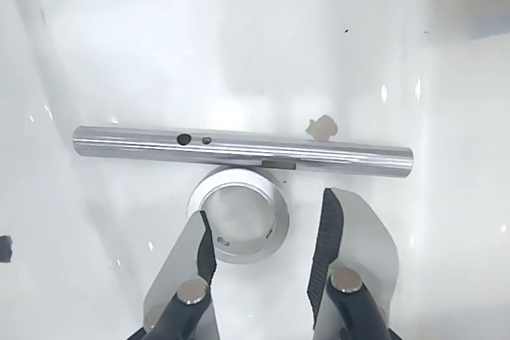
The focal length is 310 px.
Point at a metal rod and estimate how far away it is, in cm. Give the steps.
Position in the image: (241, 153)
Edges: (72, 139), (412, 160)
Size in pixels = sqrt((412 - 72)^2 + (160 - 139)^2) = 341 px
True size ≈ 16.5 cm
Depth = focal length * true size / size in pixels = 310 * 16.5 / 341 = 15.0 cm
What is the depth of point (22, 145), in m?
0.15
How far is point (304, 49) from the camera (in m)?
0.14
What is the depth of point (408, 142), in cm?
15.1
